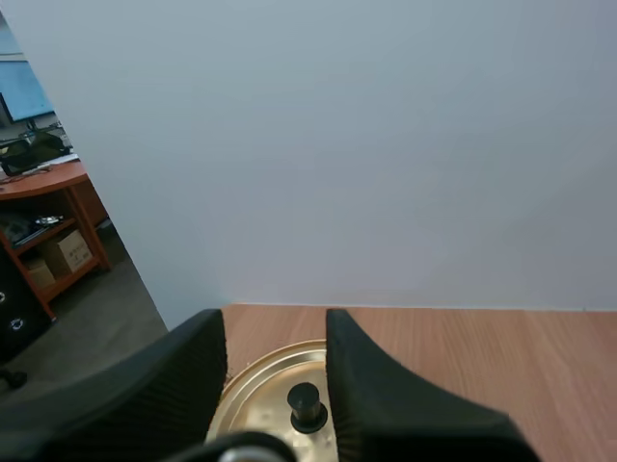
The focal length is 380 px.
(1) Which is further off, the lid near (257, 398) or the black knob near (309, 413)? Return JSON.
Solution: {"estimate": "lid"}
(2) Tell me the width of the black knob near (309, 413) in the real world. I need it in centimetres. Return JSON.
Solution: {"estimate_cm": 2.2}
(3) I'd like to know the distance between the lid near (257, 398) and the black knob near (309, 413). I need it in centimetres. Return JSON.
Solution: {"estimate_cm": 6.2}
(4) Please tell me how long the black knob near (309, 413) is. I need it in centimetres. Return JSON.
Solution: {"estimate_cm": 3.4}
